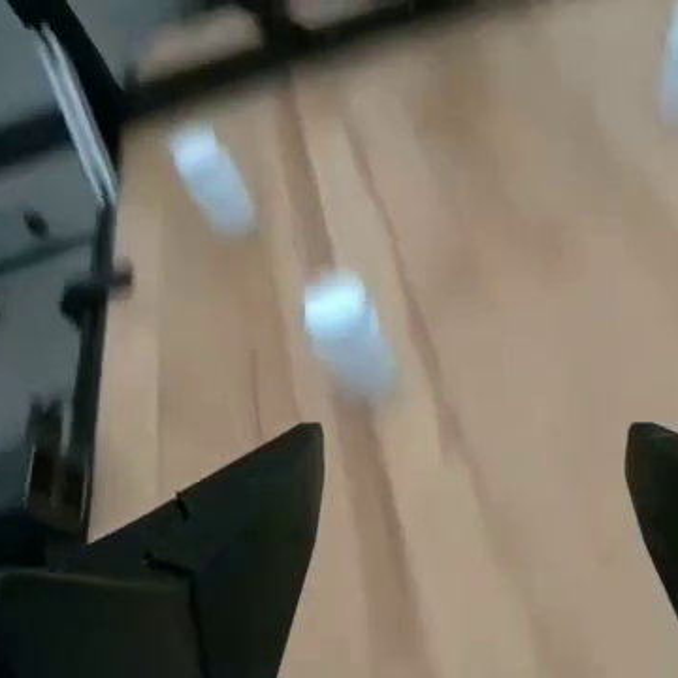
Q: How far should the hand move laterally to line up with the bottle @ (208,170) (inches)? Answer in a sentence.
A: The lateral offset of the bottle @ (208,170) from the gripper fingertips is 6.5 inches to the left.
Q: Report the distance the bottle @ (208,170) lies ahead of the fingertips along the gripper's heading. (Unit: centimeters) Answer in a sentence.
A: Along the gripper's pointing direction, the bottle @ (208,170) lies ahead of the fingertips by 37.1 centimeters.
